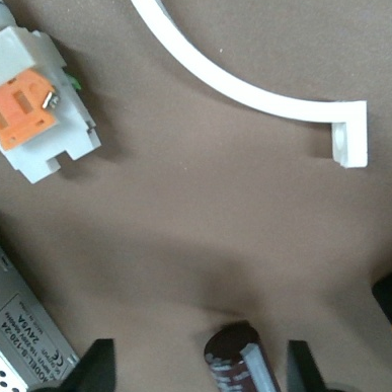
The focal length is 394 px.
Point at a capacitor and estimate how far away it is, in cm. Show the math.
Pixel: (245, 376)
Opposite edges: (218, 387), (269, 368)
Apparent span = sqrt((269 - 218)**2 + (387 - 368)**2) = 54 px
Real span ~ 2.6 cm
Depth = focal length * real span / apparent span = 394 * 2.6 / 54 = 19.0 cm
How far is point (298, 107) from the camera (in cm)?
14.5
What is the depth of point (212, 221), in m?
0.188
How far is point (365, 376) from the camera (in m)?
0.219
